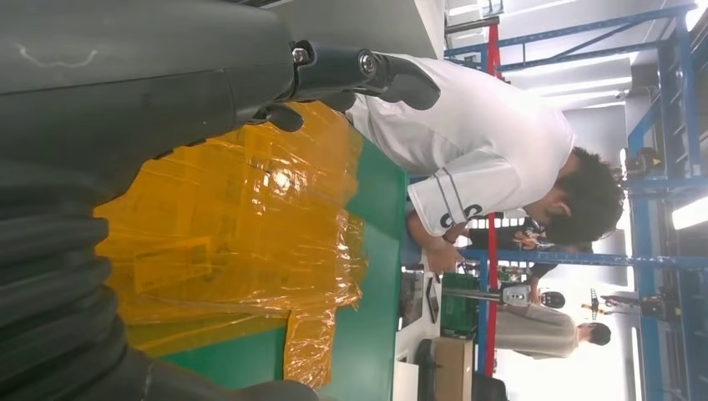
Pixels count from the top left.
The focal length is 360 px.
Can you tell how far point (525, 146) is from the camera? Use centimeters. 80.7 centimeters
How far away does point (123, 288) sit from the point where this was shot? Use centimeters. 25.9 centimeters
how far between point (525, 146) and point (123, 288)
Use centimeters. 80.1 centimeters
